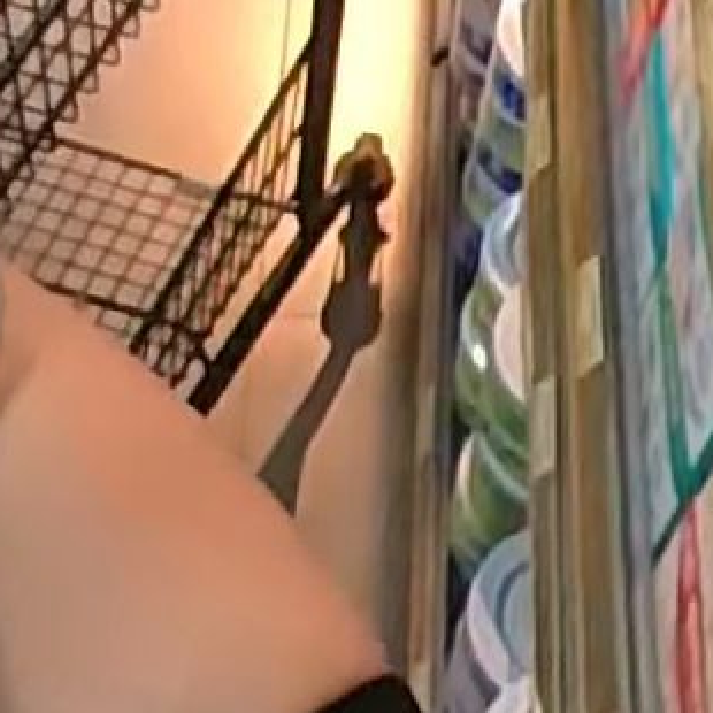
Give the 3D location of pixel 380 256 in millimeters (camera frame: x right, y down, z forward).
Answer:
(28, -118, 1817)

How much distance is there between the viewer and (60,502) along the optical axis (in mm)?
323

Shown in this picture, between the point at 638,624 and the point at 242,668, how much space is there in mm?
469

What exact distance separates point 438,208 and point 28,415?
4.981 feet

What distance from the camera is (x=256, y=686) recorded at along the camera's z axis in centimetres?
31.8

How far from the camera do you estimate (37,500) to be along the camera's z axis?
0.323m

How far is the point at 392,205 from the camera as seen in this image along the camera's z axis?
183.8 cm

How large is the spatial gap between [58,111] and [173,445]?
62.2 cm

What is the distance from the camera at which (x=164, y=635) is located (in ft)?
1.044

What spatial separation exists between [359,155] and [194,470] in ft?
4.697

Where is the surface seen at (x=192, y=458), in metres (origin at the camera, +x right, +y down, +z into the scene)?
(-0.035, 0.022, 0.336)

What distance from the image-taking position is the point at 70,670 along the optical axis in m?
0.315

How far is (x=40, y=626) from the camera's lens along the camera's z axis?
31.7 centimetres

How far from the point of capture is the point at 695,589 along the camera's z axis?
0.649m

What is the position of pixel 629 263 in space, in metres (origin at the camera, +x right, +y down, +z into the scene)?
(0.147, -0.050, 0.837)

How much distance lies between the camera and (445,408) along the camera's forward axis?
1.572 meters
